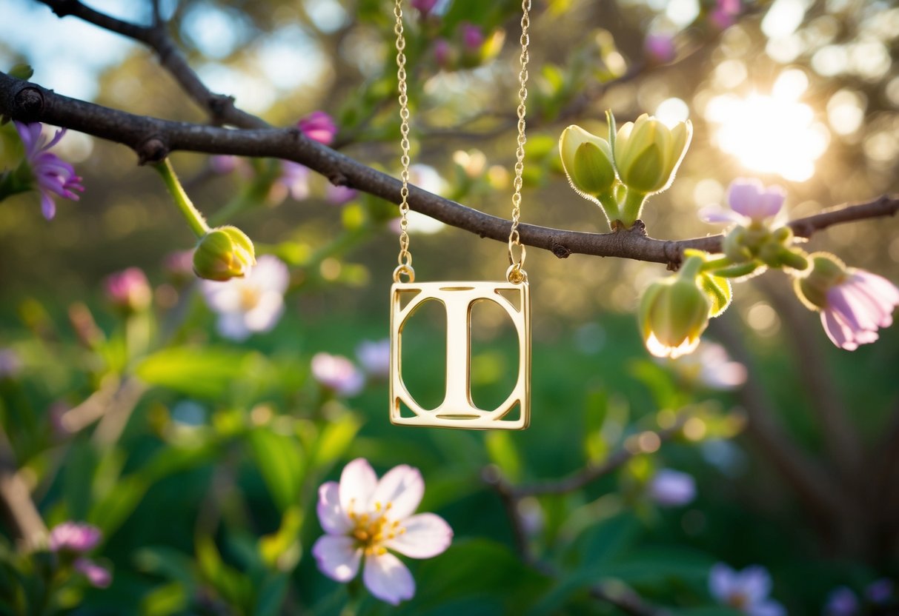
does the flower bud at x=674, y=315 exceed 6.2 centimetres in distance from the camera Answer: yes
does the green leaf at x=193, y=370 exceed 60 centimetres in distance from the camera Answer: no
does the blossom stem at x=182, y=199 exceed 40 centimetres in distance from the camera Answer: no
